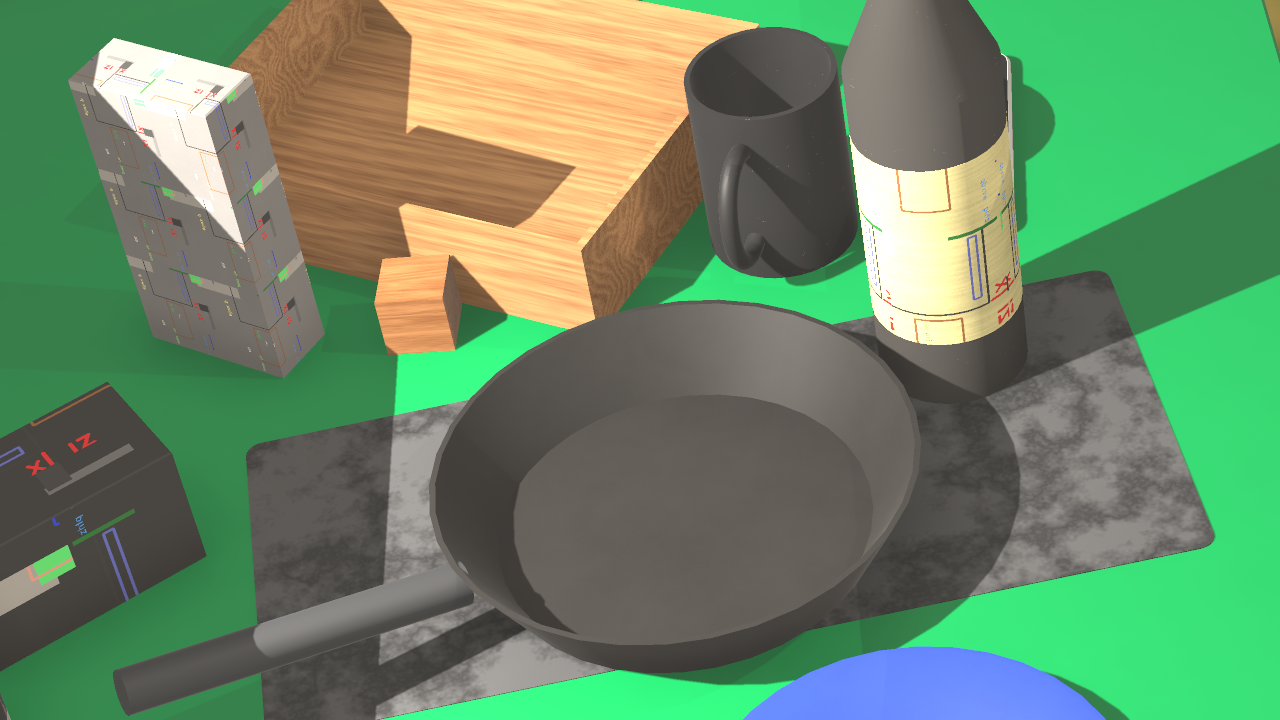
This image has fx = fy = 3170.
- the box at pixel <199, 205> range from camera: 1.6 m
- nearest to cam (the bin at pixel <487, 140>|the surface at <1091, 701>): the surface at <1091, 701>
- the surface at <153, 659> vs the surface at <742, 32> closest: the surface at <153, 659>
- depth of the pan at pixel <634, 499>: 1.6 m
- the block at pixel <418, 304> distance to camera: 1.7 m
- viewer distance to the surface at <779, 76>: 1.7 m
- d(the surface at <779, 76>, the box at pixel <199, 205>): 0.3 m
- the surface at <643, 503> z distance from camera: 1.6 m
